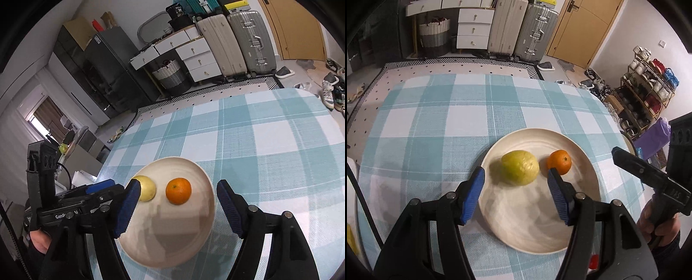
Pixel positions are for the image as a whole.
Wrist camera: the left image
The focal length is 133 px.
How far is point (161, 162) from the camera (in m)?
0.26
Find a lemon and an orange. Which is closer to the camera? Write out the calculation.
Lemon: at (148, 190), depth ≈ 22.1 cm
Orange: at (178, 190), depth ≈ 18.3 cm
Compare the depths: 18.3 < 22.1
Answer: orange
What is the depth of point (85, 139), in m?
1.38
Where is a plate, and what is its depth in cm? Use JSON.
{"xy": [172, 247], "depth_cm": 15.5}
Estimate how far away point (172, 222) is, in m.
0.19
